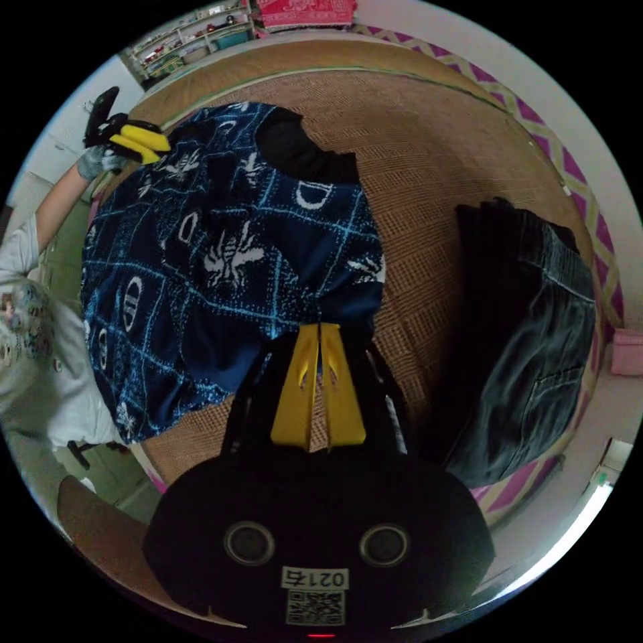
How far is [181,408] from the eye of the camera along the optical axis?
18.3cm

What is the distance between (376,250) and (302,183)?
4.84 inches

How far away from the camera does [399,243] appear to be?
20.2 cm

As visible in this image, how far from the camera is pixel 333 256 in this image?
0.192 metres

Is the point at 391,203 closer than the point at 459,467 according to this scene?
No

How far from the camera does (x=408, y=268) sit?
0.202 meters

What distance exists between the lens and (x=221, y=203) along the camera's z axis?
18.9 cm

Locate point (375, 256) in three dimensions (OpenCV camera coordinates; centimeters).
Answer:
(5.4, -7.3, 18.4)

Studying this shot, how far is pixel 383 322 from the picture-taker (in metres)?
0.200

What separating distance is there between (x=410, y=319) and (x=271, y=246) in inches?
6.78

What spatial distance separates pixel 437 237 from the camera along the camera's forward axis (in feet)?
0.666

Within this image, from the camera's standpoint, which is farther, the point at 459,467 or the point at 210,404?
the point at 210,404

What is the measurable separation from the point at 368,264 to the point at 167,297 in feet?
0.825

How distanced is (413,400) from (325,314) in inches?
5.78

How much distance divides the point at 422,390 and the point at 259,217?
28.0 cm

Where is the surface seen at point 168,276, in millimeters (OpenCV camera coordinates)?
(-206, -67, 195)

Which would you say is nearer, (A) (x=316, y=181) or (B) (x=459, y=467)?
(B) (x=459, y=467)

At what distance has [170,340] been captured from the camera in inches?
7.59

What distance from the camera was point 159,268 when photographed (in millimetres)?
194

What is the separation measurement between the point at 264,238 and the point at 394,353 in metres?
0.191

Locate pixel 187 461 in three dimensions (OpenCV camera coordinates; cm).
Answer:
(-21.5, 21.2, 20.5)
